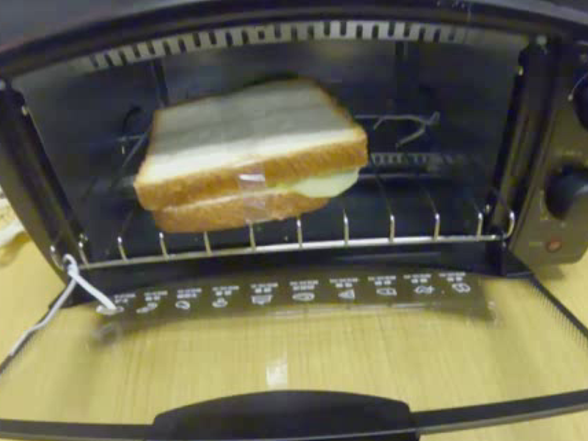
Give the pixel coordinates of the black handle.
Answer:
(289, 436)

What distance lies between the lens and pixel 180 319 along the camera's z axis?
9.95 inches

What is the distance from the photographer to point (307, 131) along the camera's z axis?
210 millimetres

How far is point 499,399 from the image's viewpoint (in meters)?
0.188

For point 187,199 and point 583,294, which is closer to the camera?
point 187,199

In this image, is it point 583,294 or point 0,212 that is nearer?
point 583,294

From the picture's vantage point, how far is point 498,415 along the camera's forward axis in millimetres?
125

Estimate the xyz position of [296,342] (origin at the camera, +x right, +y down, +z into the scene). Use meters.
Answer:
(0.001, 0.076, 0.234)

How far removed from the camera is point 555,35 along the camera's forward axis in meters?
0.157

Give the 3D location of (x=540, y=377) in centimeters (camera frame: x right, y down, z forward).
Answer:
(13.2, 8.9, 19.5)

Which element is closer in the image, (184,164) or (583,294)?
(184,164)

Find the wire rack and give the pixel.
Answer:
(309,230)

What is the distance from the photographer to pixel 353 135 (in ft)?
0.663

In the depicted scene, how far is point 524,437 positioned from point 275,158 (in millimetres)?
197

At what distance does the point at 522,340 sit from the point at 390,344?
7.9 centimetres

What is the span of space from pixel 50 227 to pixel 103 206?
0.043 metres

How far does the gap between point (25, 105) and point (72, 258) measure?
10.3cm

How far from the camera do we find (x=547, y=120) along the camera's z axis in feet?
0.620

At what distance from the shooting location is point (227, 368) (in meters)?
0.220
